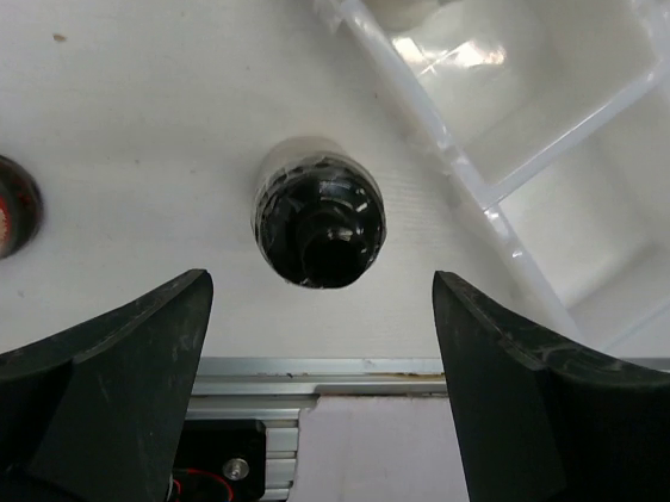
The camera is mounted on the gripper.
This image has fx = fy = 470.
left or right from the jaws to the red-lidded jar:
Left
the red-lidded jar axial distance ahead of gripper:
8.7cm
